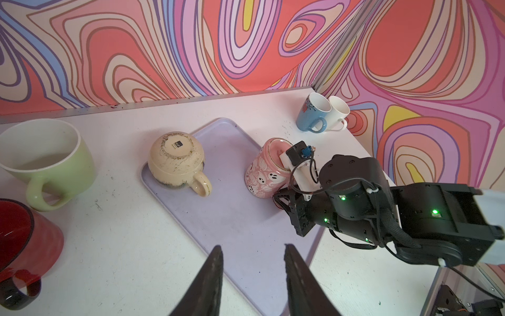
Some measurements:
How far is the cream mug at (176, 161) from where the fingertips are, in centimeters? 25.1 cm.
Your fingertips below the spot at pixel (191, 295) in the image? Nope.
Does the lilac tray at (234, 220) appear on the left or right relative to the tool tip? Left.
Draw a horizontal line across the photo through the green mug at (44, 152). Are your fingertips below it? Yep.
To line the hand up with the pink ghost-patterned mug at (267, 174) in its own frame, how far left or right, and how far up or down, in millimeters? Right: 30 mm, down: 104 mm.
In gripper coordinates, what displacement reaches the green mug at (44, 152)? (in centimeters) Left: 32.5 cm, down: 3.2 cm, forward: 19.2 cm.
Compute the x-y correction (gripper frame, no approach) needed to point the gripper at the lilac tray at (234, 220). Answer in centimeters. Left: 3.8 cm, down: 19.2 cm.
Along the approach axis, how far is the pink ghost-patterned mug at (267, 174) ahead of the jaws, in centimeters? 23.9 cm.
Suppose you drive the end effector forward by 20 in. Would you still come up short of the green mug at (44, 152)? Nope.
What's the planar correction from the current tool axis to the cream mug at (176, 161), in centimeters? Left: 13.0 cm, down: 5.7 cm.
